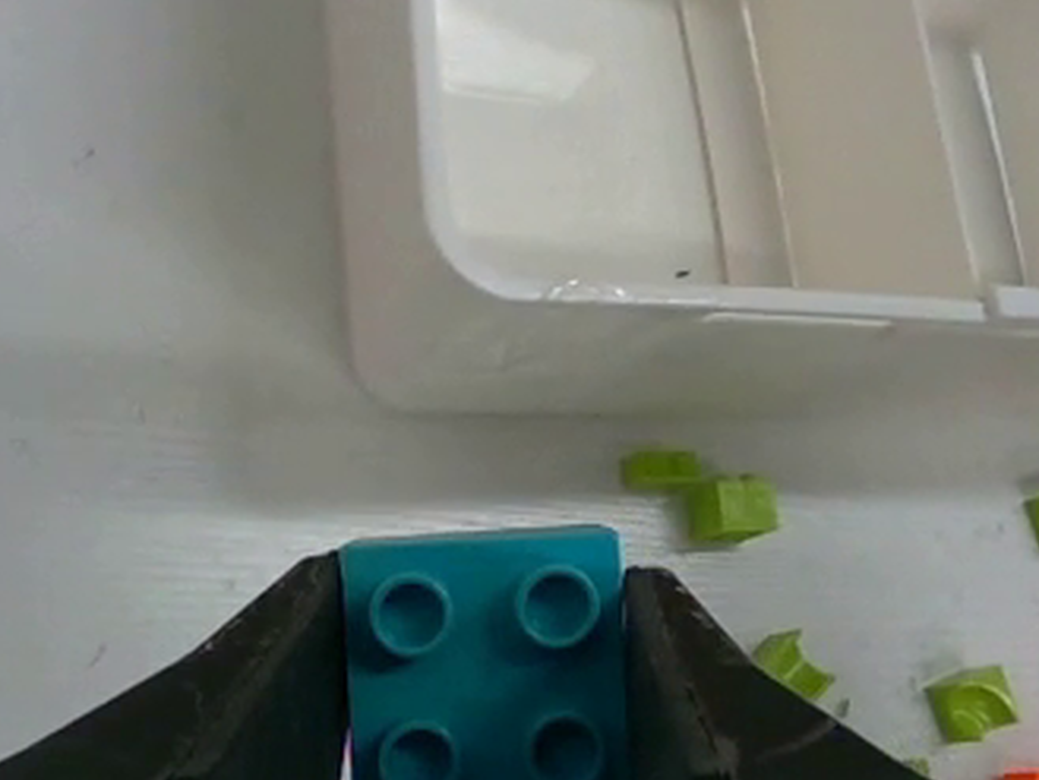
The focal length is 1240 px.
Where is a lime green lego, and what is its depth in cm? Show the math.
Location: (974, 705)
Opposite edges: (935, 718), (1009, 691)
Span in the image = sqrt((1009 - 935)**2 + (718 - 691)**2) = 79 px
True span ~ 2.1 cm
Distance = focal length * true span / span in the image = 1240 * 2.1 / 79 = 33.0 cm
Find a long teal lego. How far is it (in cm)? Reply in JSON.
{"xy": [481, 636], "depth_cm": 13.7}
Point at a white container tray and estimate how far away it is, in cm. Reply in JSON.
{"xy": [756, 93], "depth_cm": 34.9}
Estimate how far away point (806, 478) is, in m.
0.329
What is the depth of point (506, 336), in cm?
22.5
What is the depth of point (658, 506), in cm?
30.8
